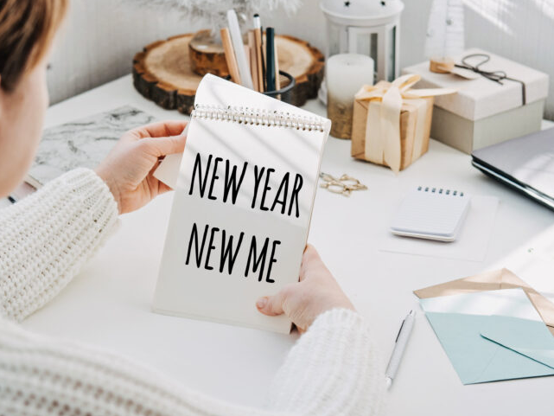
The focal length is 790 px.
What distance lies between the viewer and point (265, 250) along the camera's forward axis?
90 cm

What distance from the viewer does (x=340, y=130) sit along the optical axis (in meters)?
1.29

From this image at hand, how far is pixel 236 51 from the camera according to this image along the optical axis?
1.11 metres

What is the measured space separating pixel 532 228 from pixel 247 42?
0.57 m

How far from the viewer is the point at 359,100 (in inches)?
46.8

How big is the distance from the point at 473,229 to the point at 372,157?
223 mm

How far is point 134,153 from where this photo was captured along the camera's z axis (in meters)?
0.99

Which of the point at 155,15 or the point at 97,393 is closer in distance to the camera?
the point at 97,393

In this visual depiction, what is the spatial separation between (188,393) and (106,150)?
0.67 metres

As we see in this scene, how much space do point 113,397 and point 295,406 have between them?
189mm

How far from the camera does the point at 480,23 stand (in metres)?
1.42

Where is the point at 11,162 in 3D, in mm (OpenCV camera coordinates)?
(-217, -37, 641)

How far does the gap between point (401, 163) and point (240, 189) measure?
37 centimetres

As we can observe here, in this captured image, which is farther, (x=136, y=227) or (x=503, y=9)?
(x=503, y=9)

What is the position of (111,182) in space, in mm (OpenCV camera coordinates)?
(-211, -33, 1000)

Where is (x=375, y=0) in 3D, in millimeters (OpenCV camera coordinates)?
(163, -342, 1294)

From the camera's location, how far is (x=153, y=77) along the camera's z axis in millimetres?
1399

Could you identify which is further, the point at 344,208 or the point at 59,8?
the point at 344,208

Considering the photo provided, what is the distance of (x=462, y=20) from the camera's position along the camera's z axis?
4.31ft

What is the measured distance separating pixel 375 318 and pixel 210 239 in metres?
0.21

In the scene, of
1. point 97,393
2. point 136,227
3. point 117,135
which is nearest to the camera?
point 97,393

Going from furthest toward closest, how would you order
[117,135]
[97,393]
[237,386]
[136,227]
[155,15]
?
[155,15], [117,135], [136,227], [237,386], [97,393]

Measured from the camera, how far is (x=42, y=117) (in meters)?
0.67
